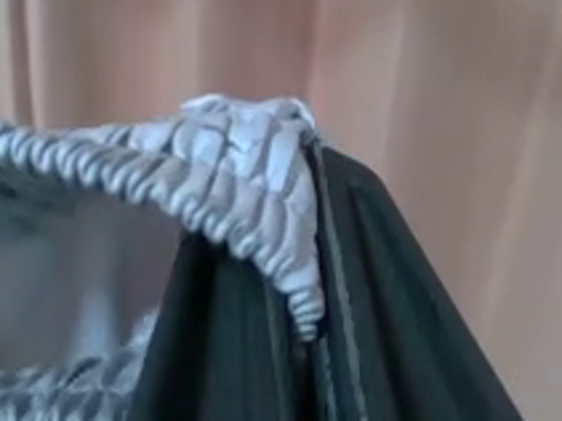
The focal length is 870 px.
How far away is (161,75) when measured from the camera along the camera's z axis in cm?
77.1

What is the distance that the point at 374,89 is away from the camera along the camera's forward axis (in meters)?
0.723

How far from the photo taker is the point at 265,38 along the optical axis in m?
0.709

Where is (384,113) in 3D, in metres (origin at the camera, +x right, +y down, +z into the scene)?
(0.087, -0.081, 0.729)

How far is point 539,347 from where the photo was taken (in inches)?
31.55

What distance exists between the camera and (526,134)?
0.697m

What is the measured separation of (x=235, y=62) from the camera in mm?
723

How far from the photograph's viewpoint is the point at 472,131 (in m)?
0.706

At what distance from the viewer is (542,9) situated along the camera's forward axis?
25.25 inches

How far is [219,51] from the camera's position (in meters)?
0.723

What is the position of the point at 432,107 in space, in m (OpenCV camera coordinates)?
(0.123, -0.083, 0.708)
